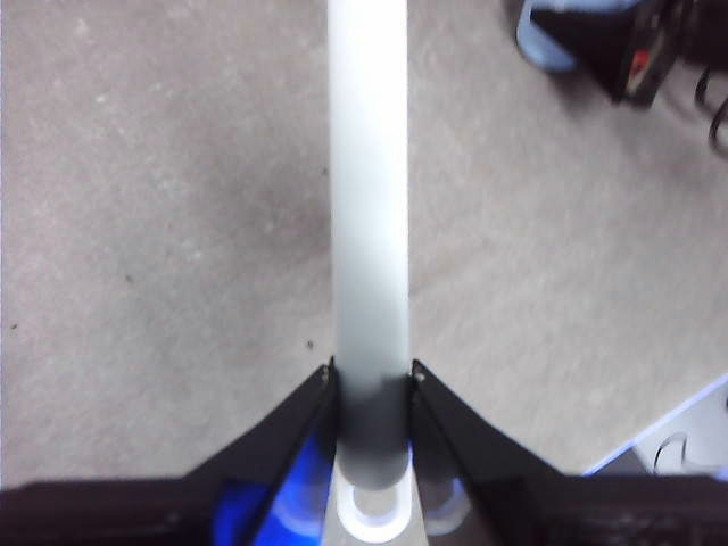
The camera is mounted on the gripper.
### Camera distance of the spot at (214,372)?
31.9cm

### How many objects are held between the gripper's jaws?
One

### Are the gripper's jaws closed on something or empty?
They are closed on something.

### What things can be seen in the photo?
A long pale grey rod, black gripper jaws, a speckled grey-brown surface, a black object with a red spot, and a thin dark cable

